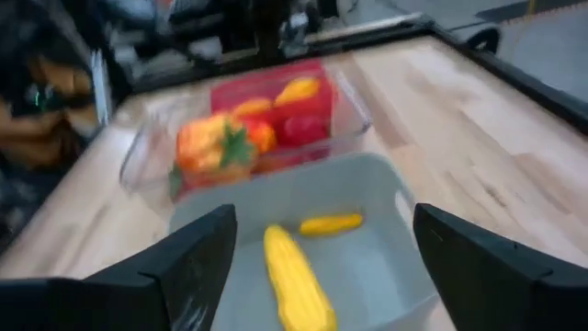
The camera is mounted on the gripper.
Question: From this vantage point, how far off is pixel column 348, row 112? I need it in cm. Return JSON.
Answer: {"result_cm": 32.9}

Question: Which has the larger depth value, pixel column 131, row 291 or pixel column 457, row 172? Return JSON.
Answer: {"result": "pixel column 457, row 172"}

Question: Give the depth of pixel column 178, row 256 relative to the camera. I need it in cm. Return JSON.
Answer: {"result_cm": 6.7}

